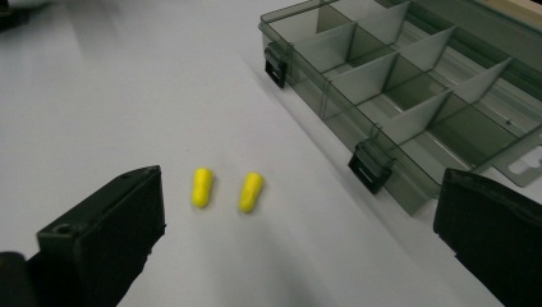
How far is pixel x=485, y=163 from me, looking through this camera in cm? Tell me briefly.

Roughly 14.6 centimeters.

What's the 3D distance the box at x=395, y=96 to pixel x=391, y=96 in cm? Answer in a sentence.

The distance is about 0.4 centimeters.

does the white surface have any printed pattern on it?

no, it looks plain, with just some soft shadows.

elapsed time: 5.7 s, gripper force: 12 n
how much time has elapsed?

5.7 s

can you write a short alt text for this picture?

two small yellow earplugs lie near an open plastic compartment box, with dark gripper fingers at the edges.

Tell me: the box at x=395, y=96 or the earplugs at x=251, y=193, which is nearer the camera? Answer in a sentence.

The earplugs are the nearer one.

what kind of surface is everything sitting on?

a plain white surface

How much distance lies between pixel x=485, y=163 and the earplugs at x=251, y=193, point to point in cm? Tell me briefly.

roughly 13.1 centimeters

